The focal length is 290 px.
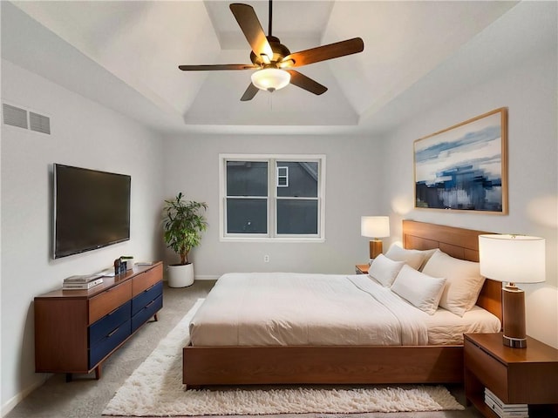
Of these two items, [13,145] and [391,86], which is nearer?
[13,145]

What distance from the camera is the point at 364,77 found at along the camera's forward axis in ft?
11.2

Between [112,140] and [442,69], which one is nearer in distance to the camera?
[442,69]

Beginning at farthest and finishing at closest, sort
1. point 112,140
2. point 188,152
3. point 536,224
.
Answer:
point 188,152
point 112,140
point 536,224

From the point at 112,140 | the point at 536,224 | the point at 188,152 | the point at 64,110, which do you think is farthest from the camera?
the point at 188,152

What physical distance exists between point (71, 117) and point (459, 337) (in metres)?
3.84

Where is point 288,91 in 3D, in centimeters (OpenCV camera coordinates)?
(13, -169, 419)

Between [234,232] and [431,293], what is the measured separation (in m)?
3.55

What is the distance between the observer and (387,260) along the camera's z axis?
126 inches

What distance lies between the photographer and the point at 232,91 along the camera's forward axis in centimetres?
413

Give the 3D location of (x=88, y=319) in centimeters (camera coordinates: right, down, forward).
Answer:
(-145, 84, 221)

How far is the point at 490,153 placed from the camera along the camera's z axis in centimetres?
248

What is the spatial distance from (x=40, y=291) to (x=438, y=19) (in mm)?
3748

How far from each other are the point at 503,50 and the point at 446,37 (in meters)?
0.40

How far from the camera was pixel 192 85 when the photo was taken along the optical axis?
3.82 metres

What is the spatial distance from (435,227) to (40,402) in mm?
3796

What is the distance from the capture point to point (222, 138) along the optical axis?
4.97 meters

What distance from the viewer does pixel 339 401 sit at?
205 centimetres

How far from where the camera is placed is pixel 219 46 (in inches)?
143

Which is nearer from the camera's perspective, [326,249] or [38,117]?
[38,117]

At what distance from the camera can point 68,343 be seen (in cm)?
221

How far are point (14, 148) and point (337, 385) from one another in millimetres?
2994

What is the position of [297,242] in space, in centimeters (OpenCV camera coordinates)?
(33, 58, 506)
